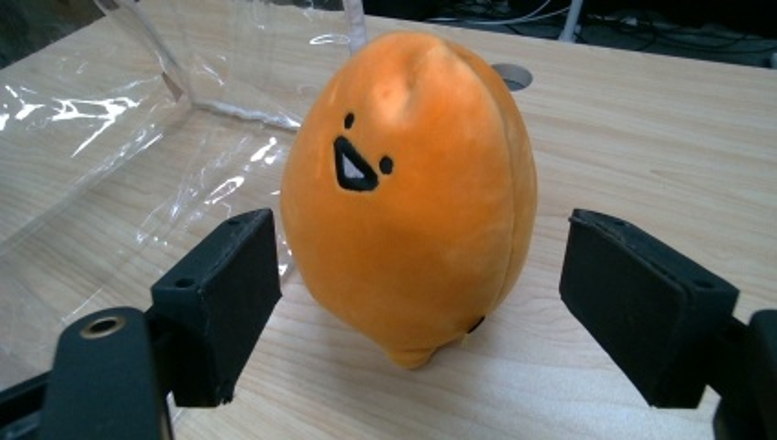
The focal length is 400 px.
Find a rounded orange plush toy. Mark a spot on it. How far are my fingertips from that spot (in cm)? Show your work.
Where the fingertips would meet: pixel (419, 243), depth ≈ 11.2 cm
Rounded orange plush toy: pixel (409, 187), depth ≈ 13.2 cm
Forward = object depth − fingertip depth = 13.2 − 11.2 = 2.0 cm
Right of the fingertips ≈ -0.2 cm
Down from the fingertips ≈ -1.7 cm
Total distance = √(forward² + right² + down²) = √(2.0² + (-0.2)² + (-1.7)²) = 2.6 cm
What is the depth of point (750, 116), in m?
0.31
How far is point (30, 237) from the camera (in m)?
0.29
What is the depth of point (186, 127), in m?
0.36
